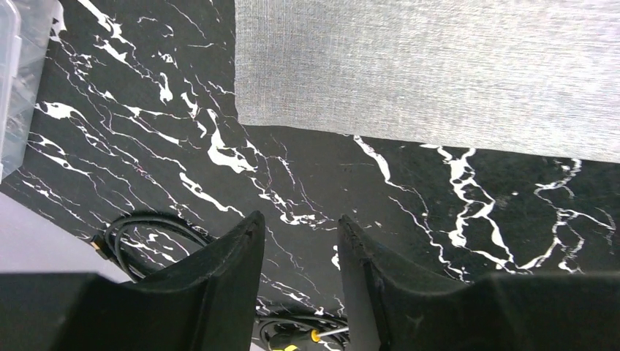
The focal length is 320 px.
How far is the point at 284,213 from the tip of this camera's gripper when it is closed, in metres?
0.125

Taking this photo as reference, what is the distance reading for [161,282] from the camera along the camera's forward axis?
0.067 m

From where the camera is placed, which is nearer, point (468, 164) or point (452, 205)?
point (468, 164)

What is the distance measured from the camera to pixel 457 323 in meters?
0.041

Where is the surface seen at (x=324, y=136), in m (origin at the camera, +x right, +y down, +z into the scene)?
(0.014, -0.029, 0.215)

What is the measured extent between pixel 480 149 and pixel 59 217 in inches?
16.50

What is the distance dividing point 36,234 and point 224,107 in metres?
0.309

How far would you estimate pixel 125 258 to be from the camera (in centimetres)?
37.2

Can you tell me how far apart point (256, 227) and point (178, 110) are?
0.140 meters

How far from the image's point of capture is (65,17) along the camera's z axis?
0.640ft

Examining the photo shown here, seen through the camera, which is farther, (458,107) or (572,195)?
(572,195)

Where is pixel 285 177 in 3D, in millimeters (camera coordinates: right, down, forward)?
(-14, -1, 245)

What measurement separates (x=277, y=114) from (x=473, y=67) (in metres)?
0.118

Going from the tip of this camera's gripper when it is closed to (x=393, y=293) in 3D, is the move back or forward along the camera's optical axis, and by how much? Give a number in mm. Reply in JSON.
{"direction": "back", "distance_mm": 91}

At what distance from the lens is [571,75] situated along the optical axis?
0.161 meters

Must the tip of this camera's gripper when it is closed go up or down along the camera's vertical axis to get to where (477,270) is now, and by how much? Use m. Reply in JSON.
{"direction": "down", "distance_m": 0.061}

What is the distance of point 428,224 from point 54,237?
40.9 cm

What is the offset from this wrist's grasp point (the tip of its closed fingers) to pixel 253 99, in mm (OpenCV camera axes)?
(-31, -69, 58)

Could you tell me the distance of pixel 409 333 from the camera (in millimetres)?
56

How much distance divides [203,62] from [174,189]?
0.129m

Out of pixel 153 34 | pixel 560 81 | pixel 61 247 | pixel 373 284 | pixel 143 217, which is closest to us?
pixel 373 284

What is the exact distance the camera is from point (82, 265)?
1.227ft

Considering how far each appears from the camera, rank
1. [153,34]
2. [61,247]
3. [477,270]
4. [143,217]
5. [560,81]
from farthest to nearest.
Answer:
[61,247] > [143,217] > [477,270] > [153,34] > [560,81]

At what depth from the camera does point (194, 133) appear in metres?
0.235

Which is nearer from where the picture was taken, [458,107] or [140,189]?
[458,107]

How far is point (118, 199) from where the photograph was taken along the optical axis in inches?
12.07

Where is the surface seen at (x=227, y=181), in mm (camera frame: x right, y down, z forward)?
(-63, 3, 261)
